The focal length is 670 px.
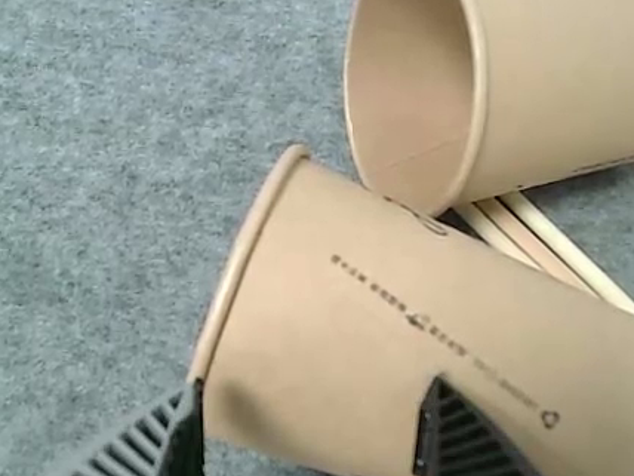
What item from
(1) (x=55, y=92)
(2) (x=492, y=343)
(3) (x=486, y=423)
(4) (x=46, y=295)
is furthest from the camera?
(1) (x=55, y=92)

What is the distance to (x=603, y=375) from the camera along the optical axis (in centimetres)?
12.8

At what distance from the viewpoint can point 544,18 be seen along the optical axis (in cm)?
16.5

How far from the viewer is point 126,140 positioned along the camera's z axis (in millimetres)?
227

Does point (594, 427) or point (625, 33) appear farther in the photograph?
point (625, 33)

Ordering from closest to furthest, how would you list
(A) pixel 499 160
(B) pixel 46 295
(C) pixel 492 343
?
(C) pixel 492 343
(A) pixel 499 160
(B) pixel 46 295

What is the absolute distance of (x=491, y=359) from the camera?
12.5 cm

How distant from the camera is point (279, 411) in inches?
4.98

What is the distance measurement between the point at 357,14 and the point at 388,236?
95 millimetres

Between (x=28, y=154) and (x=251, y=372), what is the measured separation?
14.1cm

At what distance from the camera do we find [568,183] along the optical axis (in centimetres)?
22.2

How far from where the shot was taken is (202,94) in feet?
0.79

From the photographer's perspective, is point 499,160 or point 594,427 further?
point 499,160

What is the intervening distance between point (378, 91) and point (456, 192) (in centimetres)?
5.5

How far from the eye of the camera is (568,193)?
0.22 metres

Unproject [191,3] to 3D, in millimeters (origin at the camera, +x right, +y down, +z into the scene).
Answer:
(-50, -92, 268)

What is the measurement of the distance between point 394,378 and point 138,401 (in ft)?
0.27

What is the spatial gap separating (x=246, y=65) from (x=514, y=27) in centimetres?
11.4

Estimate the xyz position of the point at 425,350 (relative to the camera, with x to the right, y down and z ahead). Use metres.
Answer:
(0.020, 0.021, 0.124)

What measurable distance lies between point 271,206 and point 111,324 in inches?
3.32

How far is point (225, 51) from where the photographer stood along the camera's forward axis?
25.3 centimetres

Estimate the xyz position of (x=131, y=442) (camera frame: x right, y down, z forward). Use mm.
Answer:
(-29, 32, 102)
